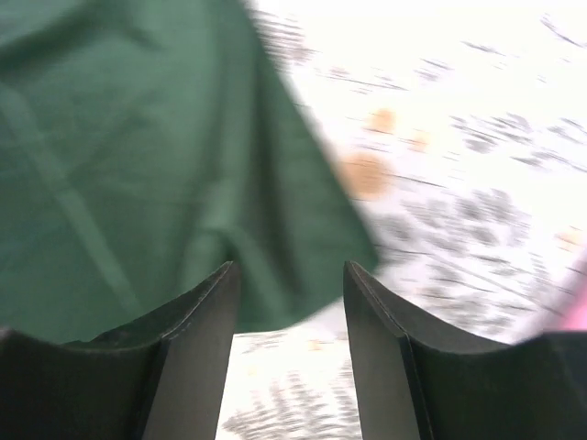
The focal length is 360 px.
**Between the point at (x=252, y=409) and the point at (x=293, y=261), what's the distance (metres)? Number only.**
0.126

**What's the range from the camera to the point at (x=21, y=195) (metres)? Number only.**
0.360

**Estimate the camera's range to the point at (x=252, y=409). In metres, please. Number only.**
0.283

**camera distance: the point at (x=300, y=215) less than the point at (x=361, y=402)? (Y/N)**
N

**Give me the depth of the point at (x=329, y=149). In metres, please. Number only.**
0.243

